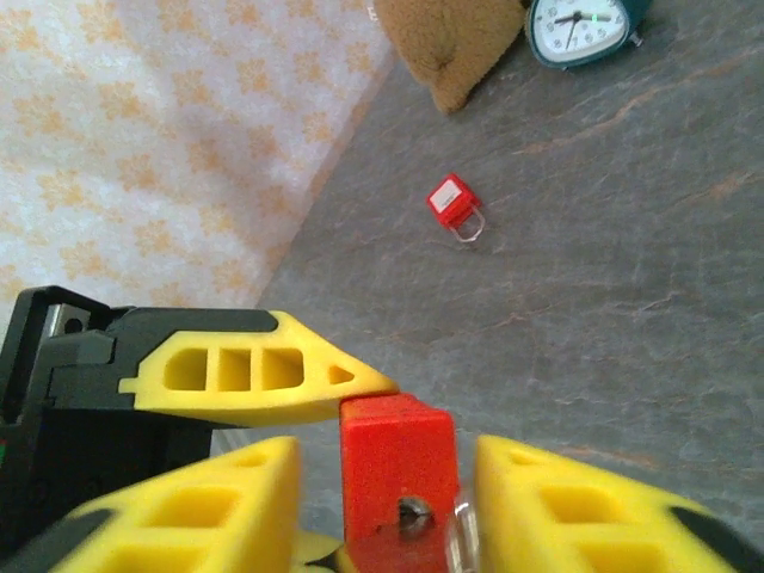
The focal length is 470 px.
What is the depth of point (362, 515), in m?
0.08
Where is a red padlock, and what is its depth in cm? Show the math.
Position in the image: (451, 202)
Edge pixels: (443, 226), (474, 194)
Size in pixels = √((474 − 443)² + (226 − 194)²) = 45 px
Actual size ≈ 3.9 cm
Distance = focal length × actual size / size in pixels = 470 × 3.9 / 45 = 40.7 cm
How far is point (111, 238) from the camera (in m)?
0.65
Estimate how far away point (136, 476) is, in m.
0.13
